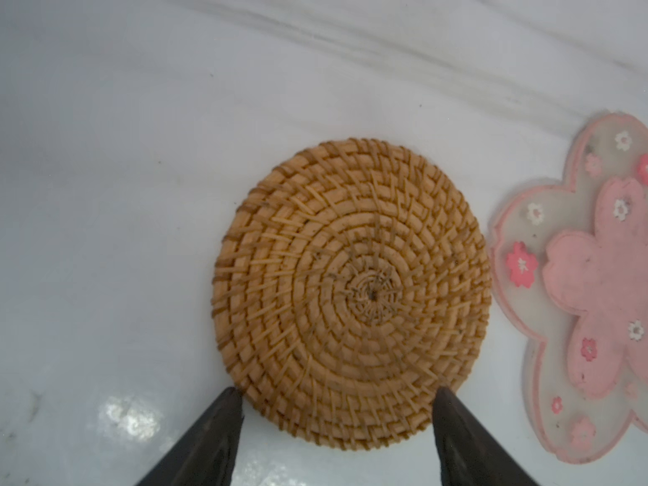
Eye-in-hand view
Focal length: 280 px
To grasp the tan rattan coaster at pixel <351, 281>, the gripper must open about 10.8 centimeters.
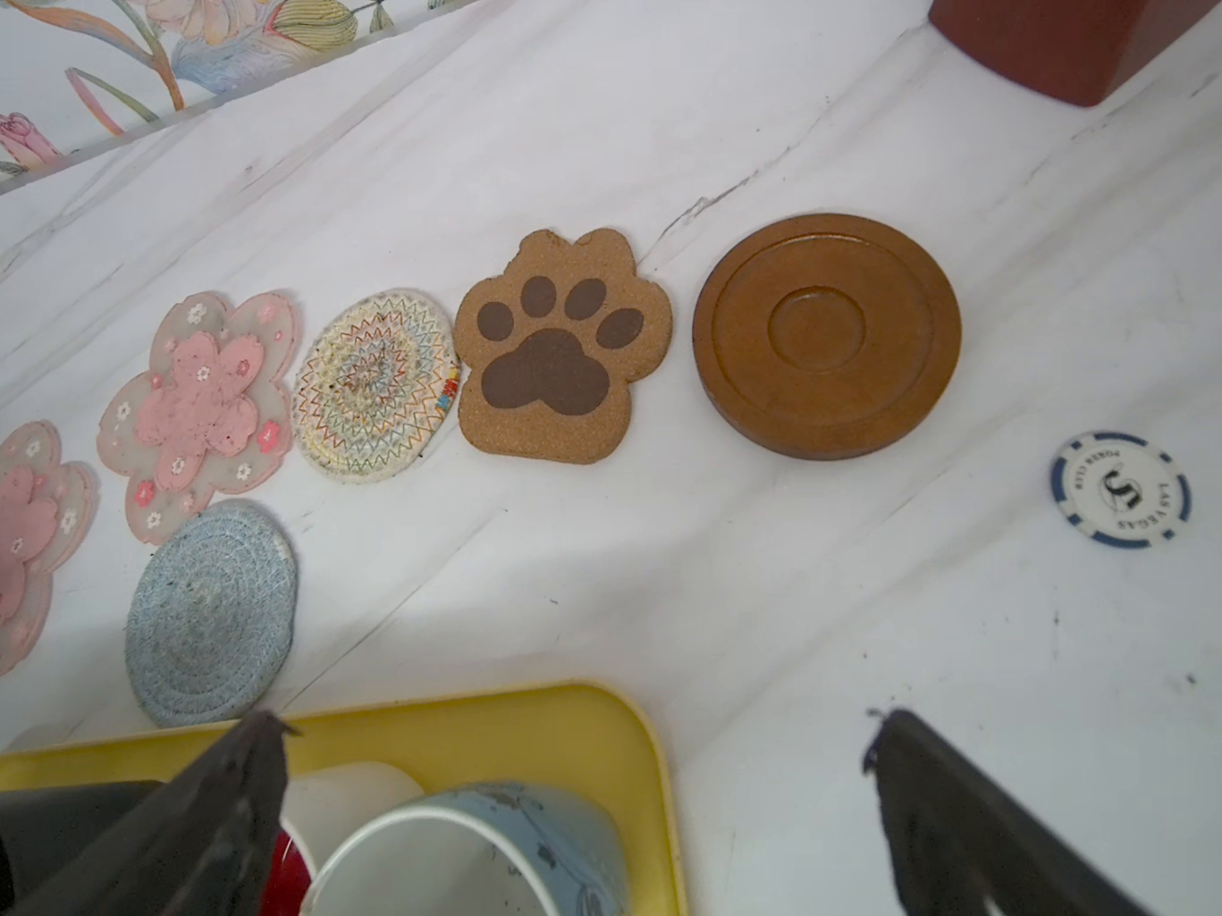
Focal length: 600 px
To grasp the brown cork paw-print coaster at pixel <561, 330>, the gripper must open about 11.4 centimeters.
